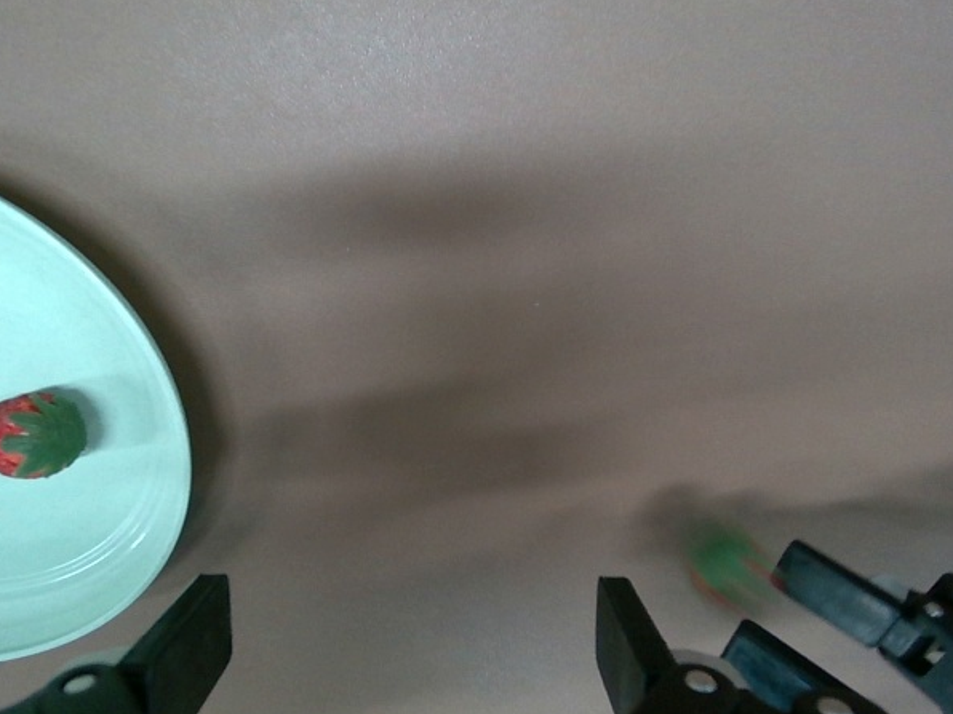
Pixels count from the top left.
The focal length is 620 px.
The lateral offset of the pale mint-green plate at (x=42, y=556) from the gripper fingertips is 15.9 cm left.
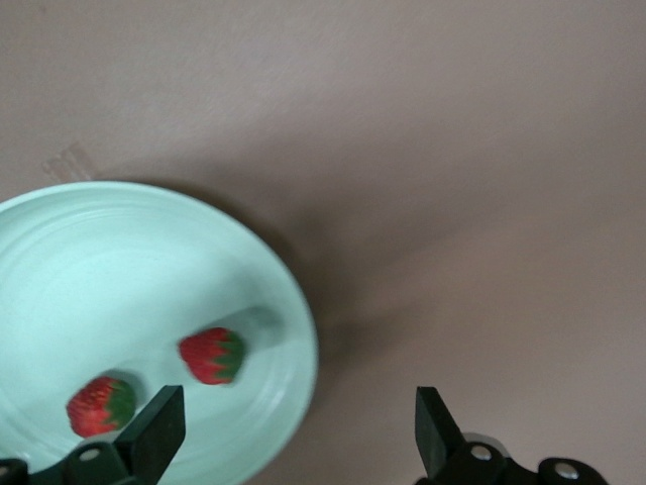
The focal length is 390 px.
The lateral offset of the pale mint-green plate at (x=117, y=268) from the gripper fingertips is 10.3 cm left.
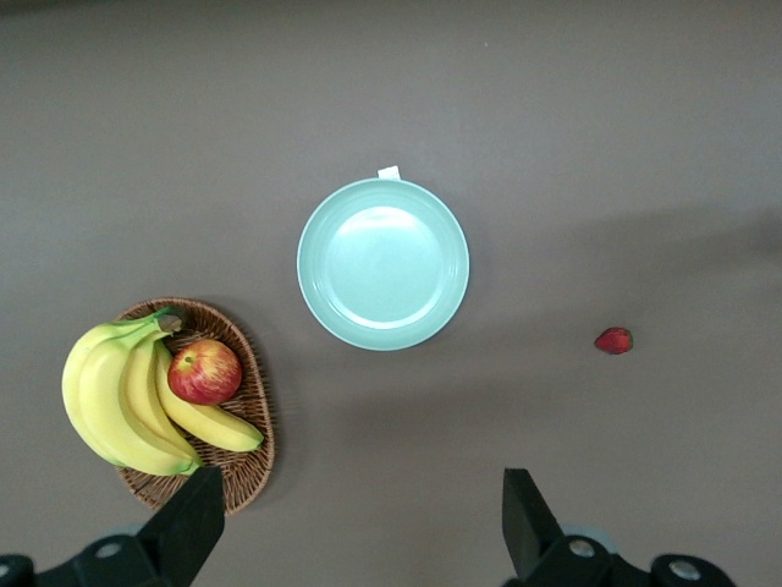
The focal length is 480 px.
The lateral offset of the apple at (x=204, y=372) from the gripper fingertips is 20.0 cm left.
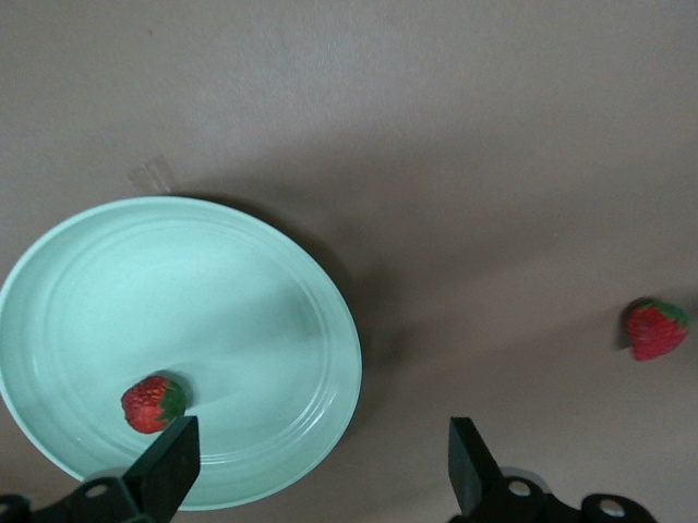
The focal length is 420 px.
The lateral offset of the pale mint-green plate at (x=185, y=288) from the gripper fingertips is 8.5 cm left.
